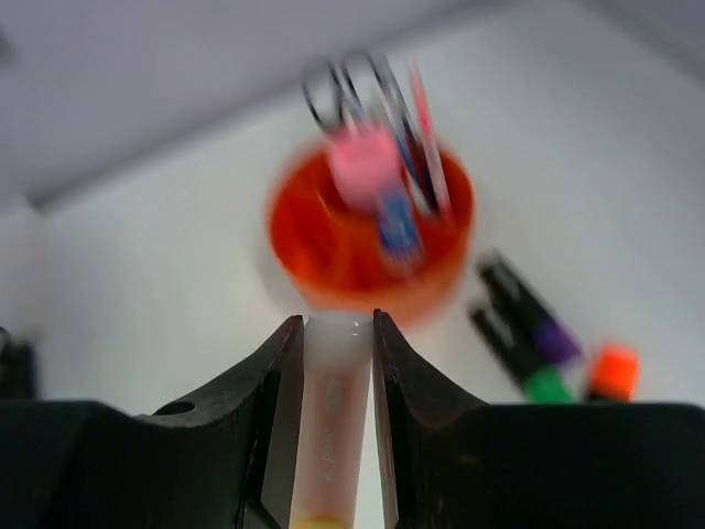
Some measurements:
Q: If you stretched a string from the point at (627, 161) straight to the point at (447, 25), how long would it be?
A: ~26.6 cm
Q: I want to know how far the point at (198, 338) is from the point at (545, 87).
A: ~42.4 cm
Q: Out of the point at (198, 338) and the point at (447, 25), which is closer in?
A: The point at (198, 338)
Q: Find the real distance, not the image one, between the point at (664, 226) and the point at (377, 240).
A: ~26.3 cm
